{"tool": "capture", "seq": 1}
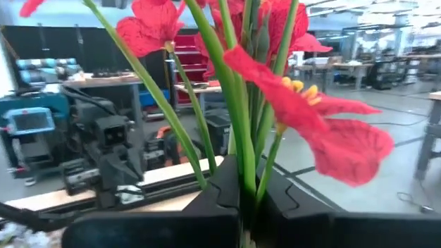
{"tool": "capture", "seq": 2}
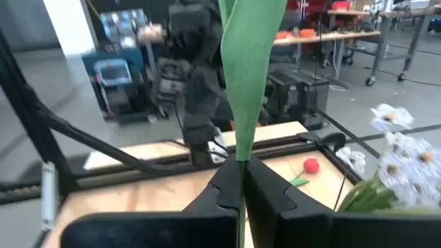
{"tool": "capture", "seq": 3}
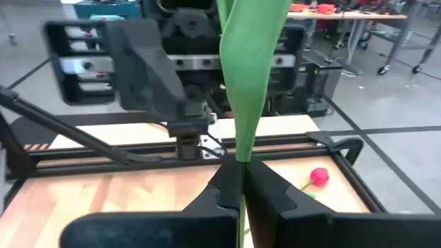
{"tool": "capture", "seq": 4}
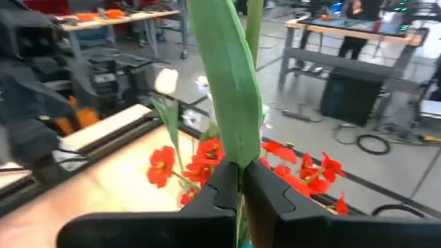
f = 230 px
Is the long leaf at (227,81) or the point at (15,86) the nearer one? The closer one is the long leaf at (227,81).
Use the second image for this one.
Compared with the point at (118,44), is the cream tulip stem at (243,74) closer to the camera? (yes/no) yes
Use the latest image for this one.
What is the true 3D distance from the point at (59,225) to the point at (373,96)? It's about 9.0 feet.
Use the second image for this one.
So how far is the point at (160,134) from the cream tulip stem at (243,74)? About 8.1 feet apart.
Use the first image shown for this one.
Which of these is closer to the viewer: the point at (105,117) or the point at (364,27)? The point at (105,117) is closest.
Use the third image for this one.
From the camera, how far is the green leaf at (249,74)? Close to 0.3 feet.
